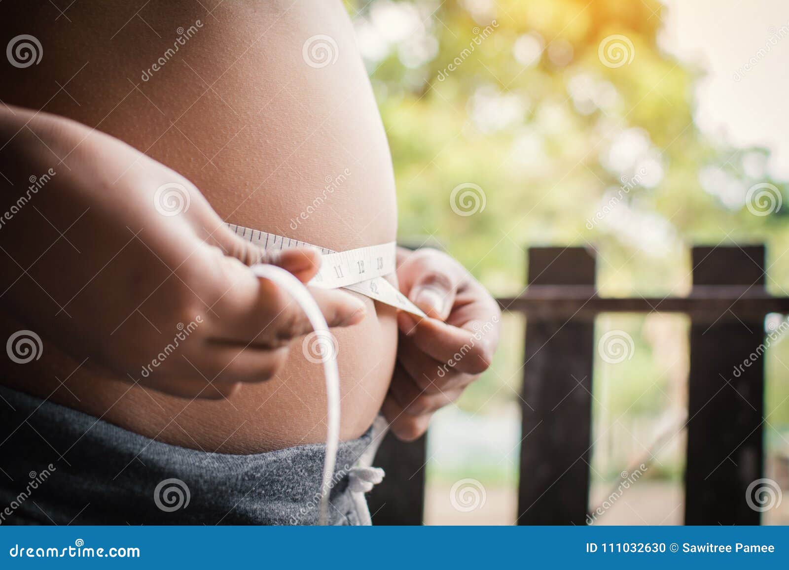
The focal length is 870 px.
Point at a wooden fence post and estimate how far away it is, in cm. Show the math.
Pixel: (725, 394)
Edges: (718, 522), (732, 248)
Apparent size = √((732 − 718)² + (522 − 248)²) = 274 px
Real size ≈ 38.0 cm
Distance from the camera = focal length × real size ÷ apparent size = 870 × 38.0 ÷ 274 = 120.7 cm
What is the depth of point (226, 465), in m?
0.64
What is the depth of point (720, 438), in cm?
119.7
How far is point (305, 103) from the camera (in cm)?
72.9
